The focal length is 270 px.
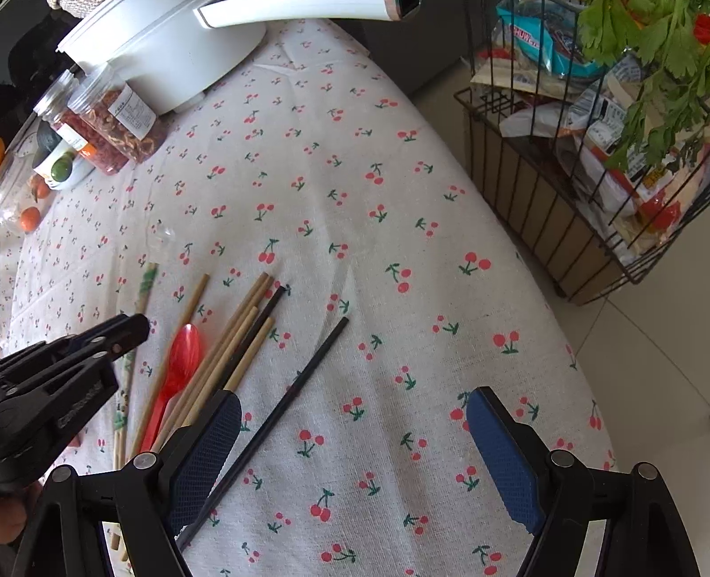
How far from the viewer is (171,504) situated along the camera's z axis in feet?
0.184

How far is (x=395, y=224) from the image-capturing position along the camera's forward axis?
189 millimetres

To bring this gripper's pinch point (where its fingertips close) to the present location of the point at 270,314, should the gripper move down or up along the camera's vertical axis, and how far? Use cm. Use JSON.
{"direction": "up", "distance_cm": 2.7}

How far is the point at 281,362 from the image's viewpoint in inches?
7.03

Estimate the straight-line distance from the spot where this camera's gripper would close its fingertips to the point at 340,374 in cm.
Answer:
4.0

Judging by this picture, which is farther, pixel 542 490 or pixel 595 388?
pixel 595 388

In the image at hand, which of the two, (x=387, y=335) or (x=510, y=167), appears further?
(x=510, y=167)

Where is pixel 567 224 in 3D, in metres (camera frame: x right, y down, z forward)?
(0.232, -0.081, 0.300)

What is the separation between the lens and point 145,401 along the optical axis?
0.191 metres

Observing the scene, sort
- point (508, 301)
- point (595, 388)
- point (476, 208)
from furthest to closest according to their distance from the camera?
point (595, 388)
point (476, 208)
point (508, 301)

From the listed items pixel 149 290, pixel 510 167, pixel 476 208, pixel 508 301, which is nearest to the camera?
pixel 508 301

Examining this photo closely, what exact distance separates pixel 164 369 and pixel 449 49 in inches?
31.52

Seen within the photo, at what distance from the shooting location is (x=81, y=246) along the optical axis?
0.272 metres

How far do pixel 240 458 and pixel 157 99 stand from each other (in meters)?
0.360

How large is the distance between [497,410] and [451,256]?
3.89 inches

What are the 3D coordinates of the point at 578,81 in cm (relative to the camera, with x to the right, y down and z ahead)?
(18.1, -17.7, 17.6)

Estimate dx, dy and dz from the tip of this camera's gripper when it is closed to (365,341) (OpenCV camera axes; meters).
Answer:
(0.004, -0.014, 0.041)

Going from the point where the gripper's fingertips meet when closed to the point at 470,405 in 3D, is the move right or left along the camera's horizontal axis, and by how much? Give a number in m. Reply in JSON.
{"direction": "right", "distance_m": 0.040}

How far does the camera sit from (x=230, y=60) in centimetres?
27.4

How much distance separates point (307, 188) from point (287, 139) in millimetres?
61

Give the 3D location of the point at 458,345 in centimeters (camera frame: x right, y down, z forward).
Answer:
(5.0, 2.3, 15.6)

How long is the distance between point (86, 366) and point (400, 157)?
217 mm

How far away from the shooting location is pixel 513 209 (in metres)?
0.400

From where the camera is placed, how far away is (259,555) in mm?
139

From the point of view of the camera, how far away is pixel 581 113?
0.193 m

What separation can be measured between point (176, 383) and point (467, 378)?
0.177m

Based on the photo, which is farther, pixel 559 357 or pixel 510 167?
pixel 510 167
